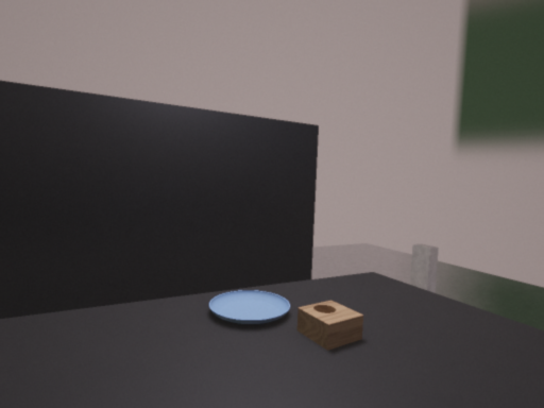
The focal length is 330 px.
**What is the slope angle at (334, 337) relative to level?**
~90°

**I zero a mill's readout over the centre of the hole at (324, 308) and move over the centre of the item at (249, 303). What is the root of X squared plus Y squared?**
~13cm

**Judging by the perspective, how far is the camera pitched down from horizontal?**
~4°

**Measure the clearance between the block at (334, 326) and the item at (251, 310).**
~3cm

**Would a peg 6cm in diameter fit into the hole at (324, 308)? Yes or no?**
no

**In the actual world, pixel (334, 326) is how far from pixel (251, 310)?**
~16cm

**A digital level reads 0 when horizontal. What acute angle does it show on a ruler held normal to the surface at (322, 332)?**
~0°

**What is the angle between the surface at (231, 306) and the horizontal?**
~2°

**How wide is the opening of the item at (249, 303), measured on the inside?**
~13cm

